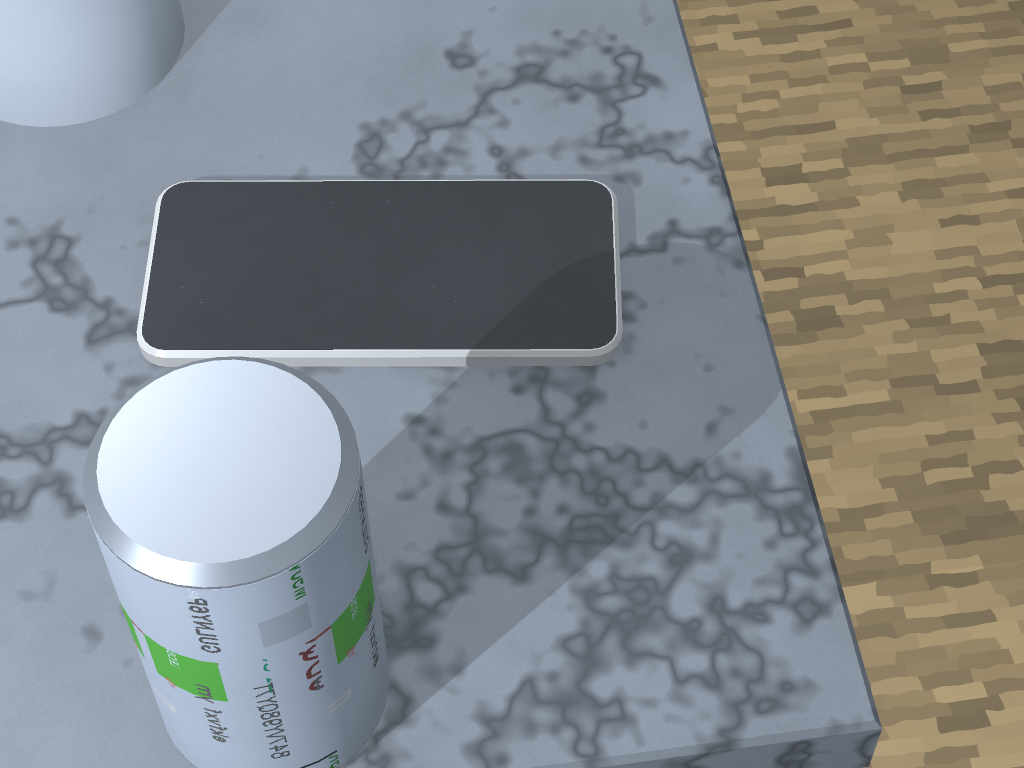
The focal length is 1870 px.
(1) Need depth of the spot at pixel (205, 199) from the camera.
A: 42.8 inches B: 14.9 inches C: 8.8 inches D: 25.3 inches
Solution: D
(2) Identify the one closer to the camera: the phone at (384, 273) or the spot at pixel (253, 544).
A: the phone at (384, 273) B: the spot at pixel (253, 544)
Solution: B
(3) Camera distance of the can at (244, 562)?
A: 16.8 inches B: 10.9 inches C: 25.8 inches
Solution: A
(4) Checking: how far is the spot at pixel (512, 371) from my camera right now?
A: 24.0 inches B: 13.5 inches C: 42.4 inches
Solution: A
